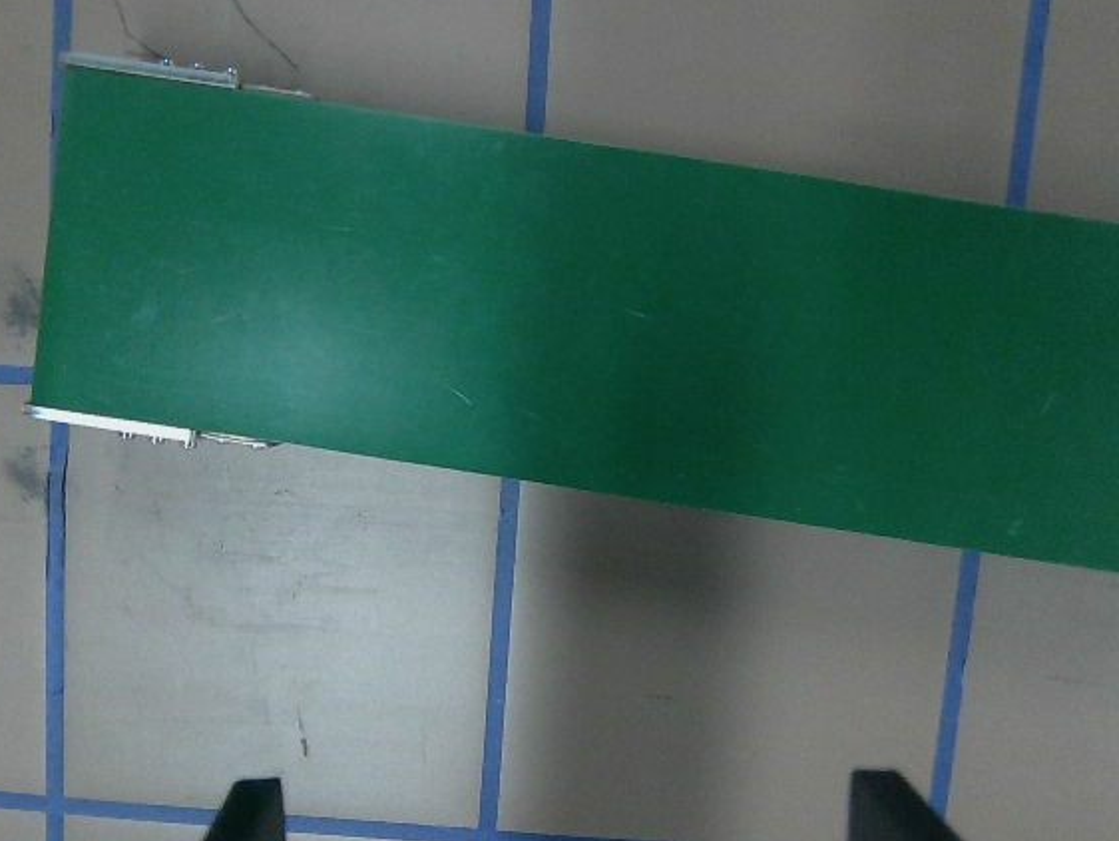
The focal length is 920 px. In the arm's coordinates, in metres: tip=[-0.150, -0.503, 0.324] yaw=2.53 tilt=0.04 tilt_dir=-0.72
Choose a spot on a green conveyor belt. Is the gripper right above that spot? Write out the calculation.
Green conveyor belt: at (670, 329)
Going straight down, the gripper lands at: (537, 510)
Offset right in the picture ≈ 0.058 m
Offset up in the picture ≈ 0.091 m
Picture right, in the arm's axes = (cos(yaw), sin(yaw)) = (cos(2.53), sin(2.53)) = (-0.819, 0.574)
Picture up, in the arm's axes = (-sin(yaw), cos(yaw)) = (-0.574, -0.819)
Move = offset right * picture right + offset up * picture up = 0.058 * (-0.819, 0.574) + 0.091 * (-0.574, -0.819) = (-0.100, -0.041) m
Goal = tip + move = (-0.150, -0.503) + (-0.100, -0.041) = (-0.250, -0.544) m
Distance to move = sqrt((-0.100)^2 + (-0.041)^2) = 0.108 m
Lined up (within 0.02 m)? 0.108 >= 0.02, so no
